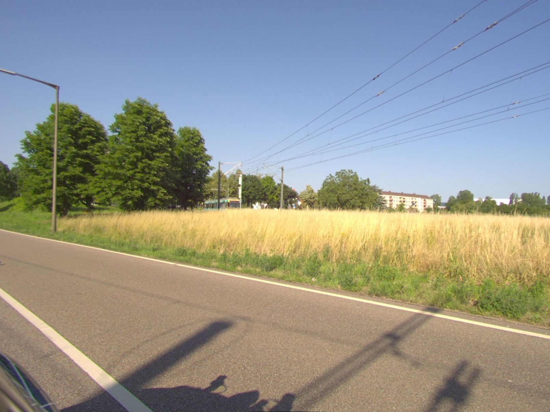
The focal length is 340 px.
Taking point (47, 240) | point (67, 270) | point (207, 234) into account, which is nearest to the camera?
point (67, 270)

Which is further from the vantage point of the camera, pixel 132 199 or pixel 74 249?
pixel 132 199

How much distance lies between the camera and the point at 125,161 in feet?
103

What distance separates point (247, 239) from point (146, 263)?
309 cm

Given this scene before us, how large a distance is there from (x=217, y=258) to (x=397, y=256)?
530 cm

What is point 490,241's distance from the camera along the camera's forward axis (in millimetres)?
7036

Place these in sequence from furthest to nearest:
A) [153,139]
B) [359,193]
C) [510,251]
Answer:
[359,193] > [153,139] > [510,251]

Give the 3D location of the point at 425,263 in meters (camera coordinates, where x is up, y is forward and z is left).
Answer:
(-1.14, 6.80, -3.05)

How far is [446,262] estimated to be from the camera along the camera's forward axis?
6.48 meters

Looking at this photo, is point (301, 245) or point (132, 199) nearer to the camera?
point (301, 245)

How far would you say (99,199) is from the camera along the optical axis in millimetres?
29995

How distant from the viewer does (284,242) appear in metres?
9.90

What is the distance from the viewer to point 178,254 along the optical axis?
35.0 ft

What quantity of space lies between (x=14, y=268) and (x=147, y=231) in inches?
280

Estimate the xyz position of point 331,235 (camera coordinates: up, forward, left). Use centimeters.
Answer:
(-79, 935, -157)

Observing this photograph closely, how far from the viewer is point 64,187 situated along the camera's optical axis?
106 feet

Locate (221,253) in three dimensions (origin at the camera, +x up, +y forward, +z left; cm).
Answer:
(-148, 1114, 170)

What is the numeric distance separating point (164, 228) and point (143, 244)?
113cm

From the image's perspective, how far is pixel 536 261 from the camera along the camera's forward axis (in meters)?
5.75

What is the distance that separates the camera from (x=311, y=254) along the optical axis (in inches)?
318

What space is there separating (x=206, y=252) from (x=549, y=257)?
26.4ft

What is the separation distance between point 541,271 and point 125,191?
29287 millimetres

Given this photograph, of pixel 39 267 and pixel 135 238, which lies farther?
pixel 135 238
